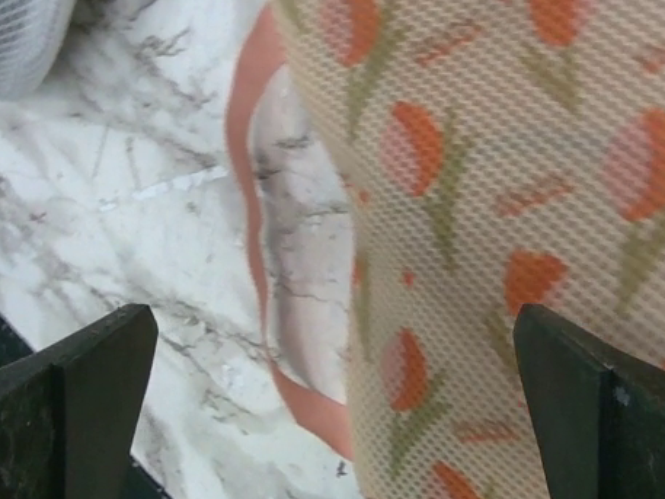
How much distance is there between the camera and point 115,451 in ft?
0.415

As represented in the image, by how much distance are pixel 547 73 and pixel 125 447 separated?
0.141 metres

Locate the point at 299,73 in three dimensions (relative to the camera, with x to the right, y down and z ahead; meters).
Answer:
(-0.011, -0.059, 0.212)

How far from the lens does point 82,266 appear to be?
34.7cm

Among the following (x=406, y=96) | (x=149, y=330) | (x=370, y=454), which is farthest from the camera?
(x=370, y=454)

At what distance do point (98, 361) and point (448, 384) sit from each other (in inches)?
4.72

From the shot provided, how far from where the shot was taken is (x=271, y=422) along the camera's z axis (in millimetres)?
298

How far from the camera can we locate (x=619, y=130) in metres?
0.161

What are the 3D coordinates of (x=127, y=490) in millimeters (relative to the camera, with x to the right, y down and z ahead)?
(-115, 136, 360)

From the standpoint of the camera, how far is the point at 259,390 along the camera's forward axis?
0.977 feet

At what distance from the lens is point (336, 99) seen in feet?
0.680

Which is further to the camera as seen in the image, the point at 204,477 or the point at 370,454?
the point at 204,477

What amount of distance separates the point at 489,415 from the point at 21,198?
292mm

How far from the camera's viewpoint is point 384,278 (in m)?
0.210

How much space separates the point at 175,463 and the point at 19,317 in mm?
135

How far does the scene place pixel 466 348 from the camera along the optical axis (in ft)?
0.648

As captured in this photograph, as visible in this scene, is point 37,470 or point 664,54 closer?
point 37,470

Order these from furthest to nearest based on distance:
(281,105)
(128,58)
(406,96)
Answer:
(128,58)
(281,105)
(406,96)

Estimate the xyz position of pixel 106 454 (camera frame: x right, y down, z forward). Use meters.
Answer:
(-0.043, 0.039, 0.122)

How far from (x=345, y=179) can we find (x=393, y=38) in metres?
0.049

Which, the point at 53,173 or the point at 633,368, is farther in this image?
the point at 53,173

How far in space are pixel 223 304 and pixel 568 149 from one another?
0.183m

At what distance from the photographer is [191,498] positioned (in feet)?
1.096
